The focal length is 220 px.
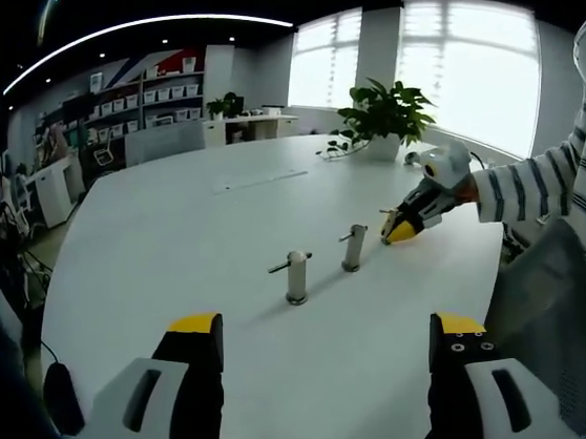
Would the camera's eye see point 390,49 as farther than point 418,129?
Yes

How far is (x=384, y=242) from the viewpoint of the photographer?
0.350m

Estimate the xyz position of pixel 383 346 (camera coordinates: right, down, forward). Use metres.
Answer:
(0.090, 0.132, 0.190)

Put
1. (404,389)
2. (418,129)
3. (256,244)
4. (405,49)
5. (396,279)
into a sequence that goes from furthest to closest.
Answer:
(405,49) > (418,129) > (256,244) > (396,279) > (404,389)

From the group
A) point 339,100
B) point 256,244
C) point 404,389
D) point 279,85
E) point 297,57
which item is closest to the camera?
point 404,389

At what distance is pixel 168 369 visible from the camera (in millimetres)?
58

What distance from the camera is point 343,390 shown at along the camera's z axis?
0.500ft

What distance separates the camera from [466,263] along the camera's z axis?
0.958ft

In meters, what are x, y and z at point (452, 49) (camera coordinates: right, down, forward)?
(1.619, -1.866, 1.393)

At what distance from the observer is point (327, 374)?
0.553ft

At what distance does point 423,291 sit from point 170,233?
1.387 feet

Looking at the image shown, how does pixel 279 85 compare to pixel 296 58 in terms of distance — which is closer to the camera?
pixel 296 58

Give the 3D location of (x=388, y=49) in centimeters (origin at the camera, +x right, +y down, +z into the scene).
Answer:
(109.0, -212.7, 198.1)

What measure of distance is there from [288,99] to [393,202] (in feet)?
13.247

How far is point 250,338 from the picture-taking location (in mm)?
204

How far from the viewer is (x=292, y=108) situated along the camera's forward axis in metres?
3.714

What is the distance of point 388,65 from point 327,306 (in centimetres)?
292.2

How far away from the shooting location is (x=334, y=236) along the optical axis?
0.369 m

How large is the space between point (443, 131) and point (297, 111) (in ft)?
8.297

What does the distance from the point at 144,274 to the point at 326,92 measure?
11.840ft

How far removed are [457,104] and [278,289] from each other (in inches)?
100.31

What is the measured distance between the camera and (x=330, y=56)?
281.3cm

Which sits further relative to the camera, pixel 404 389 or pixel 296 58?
pixel 296 58
